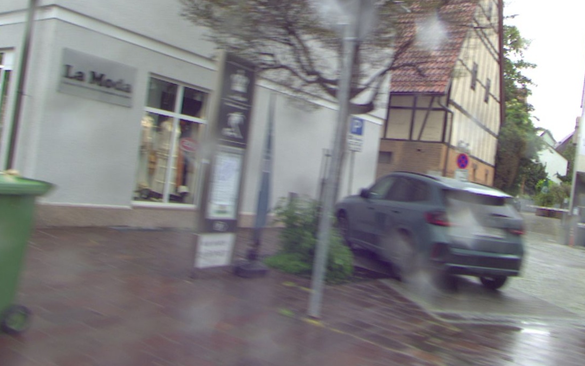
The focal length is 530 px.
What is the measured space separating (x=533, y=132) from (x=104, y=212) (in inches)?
1066

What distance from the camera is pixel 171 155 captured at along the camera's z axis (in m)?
9.73

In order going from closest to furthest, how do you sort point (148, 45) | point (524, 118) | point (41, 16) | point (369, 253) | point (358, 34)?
point (358, 34) < point (41, 16) < point (148, 45) < point (369, 253) < point (524, 118)

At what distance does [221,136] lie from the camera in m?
6.31

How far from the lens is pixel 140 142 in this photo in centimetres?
908

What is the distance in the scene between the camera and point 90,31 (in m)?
8.20

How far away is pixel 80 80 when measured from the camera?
323 inches

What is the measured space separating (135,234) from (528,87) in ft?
111

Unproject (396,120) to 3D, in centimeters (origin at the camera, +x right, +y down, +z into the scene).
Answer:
(400, -233, 2023)

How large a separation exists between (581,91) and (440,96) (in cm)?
1679

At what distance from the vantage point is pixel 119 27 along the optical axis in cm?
846

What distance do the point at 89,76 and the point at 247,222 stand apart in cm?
430

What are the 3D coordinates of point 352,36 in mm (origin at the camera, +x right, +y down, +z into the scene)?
(600, -1402, 5264)

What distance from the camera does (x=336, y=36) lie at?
5.66m

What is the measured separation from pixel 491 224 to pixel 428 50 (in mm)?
2530

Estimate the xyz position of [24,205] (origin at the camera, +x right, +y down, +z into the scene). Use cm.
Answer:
(-186, 15, 385)

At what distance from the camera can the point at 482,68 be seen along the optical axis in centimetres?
2272

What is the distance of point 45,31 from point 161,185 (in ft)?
11.0

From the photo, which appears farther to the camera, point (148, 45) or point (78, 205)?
point (148, 45)

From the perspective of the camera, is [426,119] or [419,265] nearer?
[419,265]

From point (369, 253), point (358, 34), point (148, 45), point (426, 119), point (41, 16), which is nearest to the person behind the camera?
point (358, 34)

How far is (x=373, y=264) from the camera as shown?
9430 millimetres
